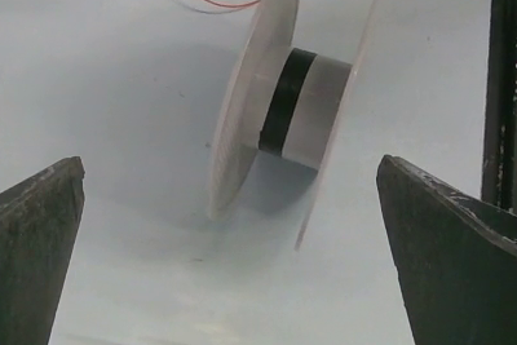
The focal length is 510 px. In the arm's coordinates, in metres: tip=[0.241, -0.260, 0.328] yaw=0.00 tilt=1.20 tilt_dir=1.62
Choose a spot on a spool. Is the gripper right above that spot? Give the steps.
Spool: at (290, 98)
Where the gripper would land: (281, 238)
Offset right in the image ≈ 0.016 m
Offset up in the image ≈ 0.082 m
Image right, in the arm's axes = (cos(yaw), sin(yaw)) = (cos(0.00), sin(0.00)) = (1.000, 0.000)
Image up, in the arm's axes = (-sin(yaw), cos(yaw)) = (0.000, 1.000)
Move = offset right * image right + offset up * image up = 0.016 * (1.000, 0.000) + 0.082 * (0.000, 1.000) = (0.016, 0.082) m
Goal = tip + move = (0.241, -0.260) + (0.016, 0.082) = (0.257, -0.178) m
Distance to move = sqrt(0.016^2 + 0.082^2) = 0.084 m
Lined up (within 0.02 m)? 0.084 >= 0.02, so no
